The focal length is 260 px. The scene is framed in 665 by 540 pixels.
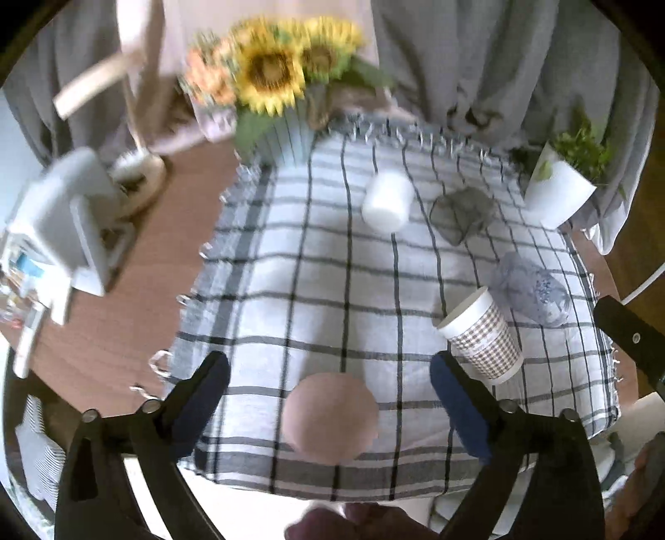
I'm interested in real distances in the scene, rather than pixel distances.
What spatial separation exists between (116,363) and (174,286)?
13.6 cm

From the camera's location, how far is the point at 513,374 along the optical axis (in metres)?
0.201

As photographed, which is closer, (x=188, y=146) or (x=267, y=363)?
(x=267, y=363)

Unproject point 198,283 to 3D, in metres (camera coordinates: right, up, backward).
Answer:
(-0.165, -0.002, -0.292)

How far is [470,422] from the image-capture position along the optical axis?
0.068m

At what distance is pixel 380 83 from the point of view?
33.6cm

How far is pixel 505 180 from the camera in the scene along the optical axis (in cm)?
45.6

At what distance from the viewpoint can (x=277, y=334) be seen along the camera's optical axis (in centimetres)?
26.5

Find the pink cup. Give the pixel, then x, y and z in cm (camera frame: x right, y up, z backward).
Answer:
(331, 417), at (0.1, -7.7, -13.1)

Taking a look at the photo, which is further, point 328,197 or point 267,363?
point 328,197

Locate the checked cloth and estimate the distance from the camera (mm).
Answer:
(315, 291), 293 mm

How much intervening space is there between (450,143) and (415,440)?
0.555 m

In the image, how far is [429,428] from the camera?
216 millimetres

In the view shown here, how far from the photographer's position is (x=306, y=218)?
1.150ft

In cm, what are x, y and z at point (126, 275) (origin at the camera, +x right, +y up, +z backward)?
(-31.0, 1.0, -29.9)

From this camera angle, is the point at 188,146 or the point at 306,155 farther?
the point at 188,146

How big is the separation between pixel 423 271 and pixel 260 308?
20.6 cm

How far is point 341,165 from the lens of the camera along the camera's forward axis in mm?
426

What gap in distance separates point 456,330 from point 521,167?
20.34 inches
